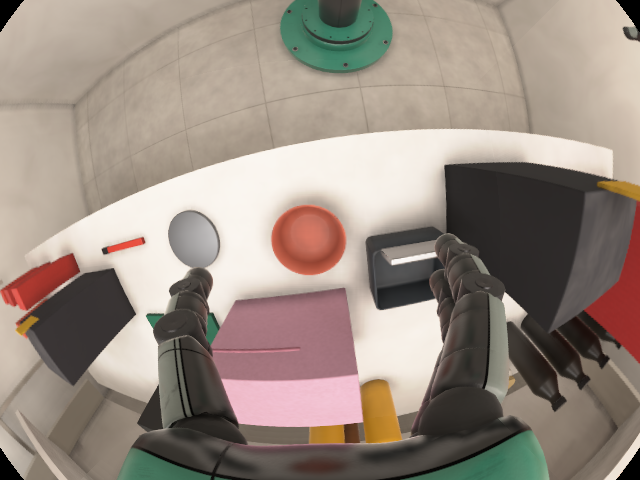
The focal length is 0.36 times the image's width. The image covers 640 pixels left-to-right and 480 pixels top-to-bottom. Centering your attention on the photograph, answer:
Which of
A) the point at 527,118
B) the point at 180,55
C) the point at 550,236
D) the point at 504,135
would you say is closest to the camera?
the point at 550,236

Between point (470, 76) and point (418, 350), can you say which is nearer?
point (418, 350)

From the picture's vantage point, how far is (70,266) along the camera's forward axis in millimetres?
356

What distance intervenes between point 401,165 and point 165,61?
142.4 centimetres

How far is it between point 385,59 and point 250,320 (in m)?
1.194

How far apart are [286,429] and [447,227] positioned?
1092 mm

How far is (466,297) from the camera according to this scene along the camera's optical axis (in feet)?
0.207

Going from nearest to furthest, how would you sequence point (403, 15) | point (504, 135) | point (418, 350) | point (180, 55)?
1. point (504, 135)
2. point (418, 350)
3. point (403, 15)
4. point (180, 55)

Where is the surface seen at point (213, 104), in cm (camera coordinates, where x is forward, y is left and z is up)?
(92.0, 52.9, 67.4)

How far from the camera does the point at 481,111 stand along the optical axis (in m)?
0.893

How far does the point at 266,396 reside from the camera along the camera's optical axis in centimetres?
22.7

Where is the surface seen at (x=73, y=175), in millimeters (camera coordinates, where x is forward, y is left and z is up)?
(927, 1800, 471)

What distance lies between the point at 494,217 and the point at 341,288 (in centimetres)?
25.6

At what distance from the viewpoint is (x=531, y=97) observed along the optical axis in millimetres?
763

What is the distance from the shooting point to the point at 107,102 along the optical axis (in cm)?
84.7

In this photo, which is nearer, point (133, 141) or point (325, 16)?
point (325, 16)

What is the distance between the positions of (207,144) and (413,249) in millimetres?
1114

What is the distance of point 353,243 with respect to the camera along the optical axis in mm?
351

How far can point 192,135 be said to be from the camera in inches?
38.25

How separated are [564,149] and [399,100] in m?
0.809

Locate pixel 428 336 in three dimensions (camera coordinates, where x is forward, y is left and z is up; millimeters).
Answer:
(421, -230, -205)

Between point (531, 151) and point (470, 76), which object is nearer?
point (531, 151)

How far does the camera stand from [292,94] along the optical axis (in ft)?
2.999
